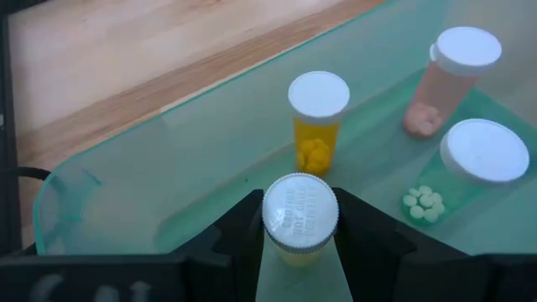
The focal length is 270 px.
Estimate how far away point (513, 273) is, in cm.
3.4
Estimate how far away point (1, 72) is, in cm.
24.5
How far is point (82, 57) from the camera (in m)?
0.259
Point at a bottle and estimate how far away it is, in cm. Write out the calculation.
Position in the image: (299, 216)
Endpoints: (277, 180), (324, 246)
Apparent size = √((324 − 277)² + (246 − 180)²) = 81 px
Real size ≈ 2.9 cm
Distance = focal length × real size / apparent size = 270 × 2.9 / 81 = 9.7 cm
